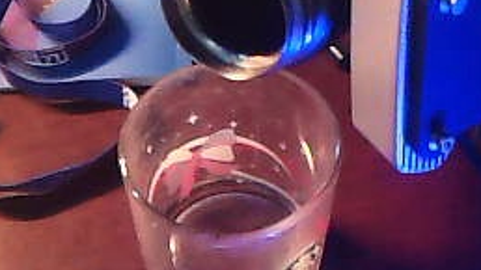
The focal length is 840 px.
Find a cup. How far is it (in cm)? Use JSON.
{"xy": [230, 162], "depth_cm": 36.0}
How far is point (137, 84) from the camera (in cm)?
41.9
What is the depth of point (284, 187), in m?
0.36
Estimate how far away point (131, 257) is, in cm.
36.7
